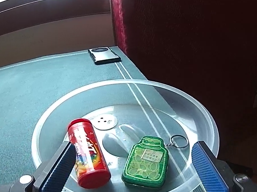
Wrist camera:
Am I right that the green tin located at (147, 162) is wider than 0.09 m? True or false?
False
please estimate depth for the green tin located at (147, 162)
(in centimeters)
17.0 cm
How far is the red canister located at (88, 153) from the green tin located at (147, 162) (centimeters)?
6.1 cm
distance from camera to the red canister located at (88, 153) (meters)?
0.172 m
